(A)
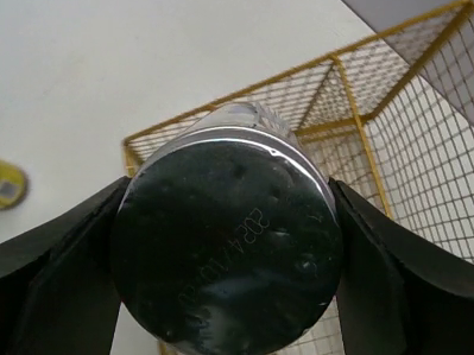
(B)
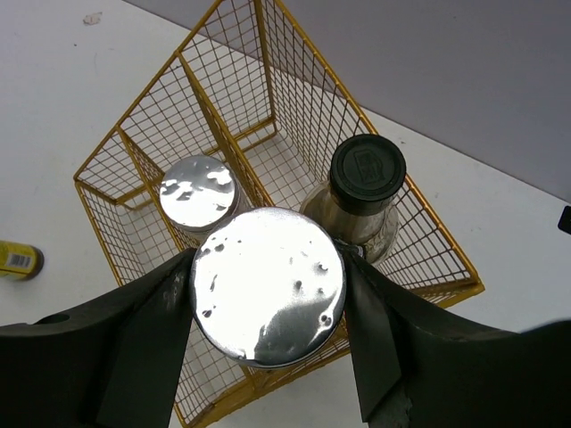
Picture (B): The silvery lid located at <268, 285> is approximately 56mm in width.
